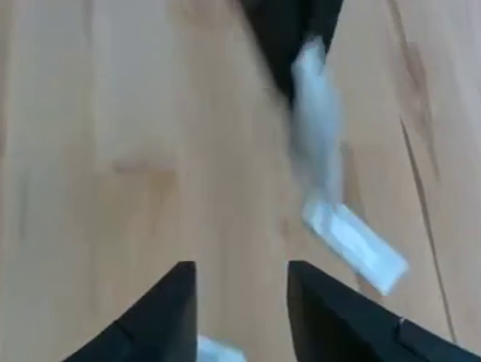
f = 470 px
Tell me how much farther the gripper must advance to line up with the held packet located at (316, 114). Measure in m. roughly 0.055 meters
wrist camera vertical offset from the gripper axis to the held packet located at (316, 114)
Measure in m. up 0.031 meters
How far do the fingertips need to slide left or right to match up with the held packet located at (316, 114) in m? right 0.023 meters
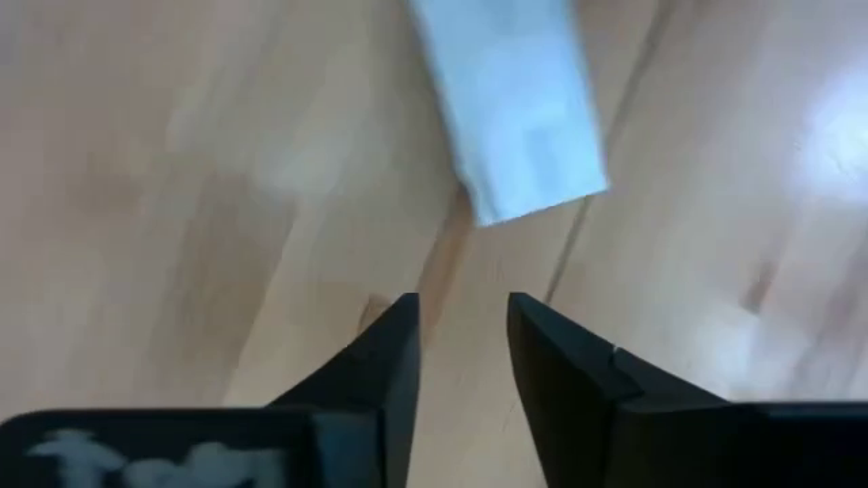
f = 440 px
Tell me how much farther the gripper must advance to line up with the packet. Measure in m. roughly 0.057 meters
wrist camera vertical offset from the gripper axis to the packet
Measure in m. up 0.046 meters
How far do the fingertips need to slide left or right to match up with the packet in m? right 0.017 meters
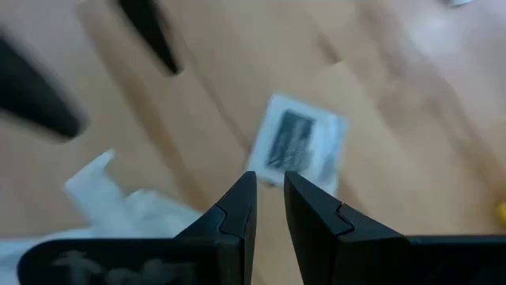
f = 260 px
Tell me how much farther the gripper must advance to line up with the printed packet. Measure in m. roughly 0.050 meters
How far do the fingertips need to slide left or right to match up with the printed packet in m? right 0.021 meters
